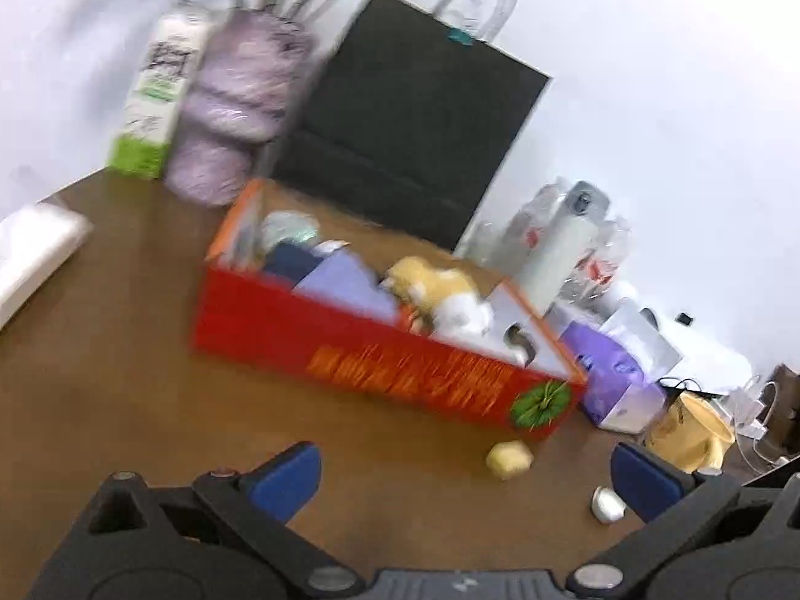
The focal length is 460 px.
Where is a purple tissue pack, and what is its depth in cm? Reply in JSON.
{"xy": [618, 402], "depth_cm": 48.8}
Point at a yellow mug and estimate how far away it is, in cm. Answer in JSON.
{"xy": [692, 437], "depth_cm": 47.1}
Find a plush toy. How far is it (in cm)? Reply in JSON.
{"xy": [445, 295], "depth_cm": 48.7}
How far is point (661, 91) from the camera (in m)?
0.636
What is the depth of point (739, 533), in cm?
7.9
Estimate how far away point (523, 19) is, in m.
0.540
